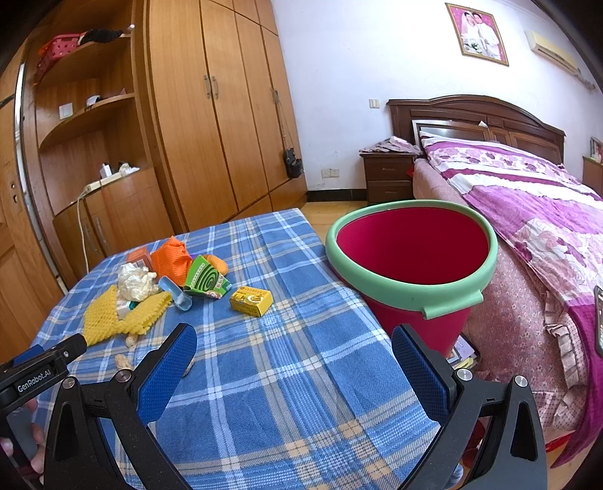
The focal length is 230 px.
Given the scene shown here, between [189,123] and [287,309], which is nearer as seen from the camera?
[287,309]

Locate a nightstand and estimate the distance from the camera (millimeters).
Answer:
[388, 175], 1689 millimeters

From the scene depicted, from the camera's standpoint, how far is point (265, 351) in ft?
0.655

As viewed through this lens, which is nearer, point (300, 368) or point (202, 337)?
point (300, 368)

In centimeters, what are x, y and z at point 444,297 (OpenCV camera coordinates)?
(14.8, 4.0, 19.7)

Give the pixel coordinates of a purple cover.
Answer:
(528,211)

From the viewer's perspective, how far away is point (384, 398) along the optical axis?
5.40 inches

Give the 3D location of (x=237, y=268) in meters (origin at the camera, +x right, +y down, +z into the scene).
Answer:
(-0.087, 0.016, 0.341)

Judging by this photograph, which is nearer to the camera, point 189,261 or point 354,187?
point 189,261

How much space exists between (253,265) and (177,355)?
256 millimetres

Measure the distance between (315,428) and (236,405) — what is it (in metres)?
0.064

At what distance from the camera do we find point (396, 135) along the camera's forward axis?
1.756 meters

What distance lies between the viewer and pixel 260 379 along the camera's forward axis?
0.565 feet

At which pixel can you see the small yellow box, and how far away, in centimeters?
[251, 300], 24.0 centimeters

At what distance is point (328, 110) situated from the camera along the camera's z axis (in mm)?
1863

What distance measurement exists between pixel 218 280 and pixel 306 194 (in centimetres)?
221.5

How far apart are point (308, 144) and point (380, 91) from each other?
0.900 m

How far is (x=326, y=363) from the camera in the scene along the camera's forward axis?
178 mm

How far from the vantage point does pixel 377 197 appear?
5.965 feet

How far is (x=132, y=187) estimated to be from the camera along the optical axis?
758 millimetres
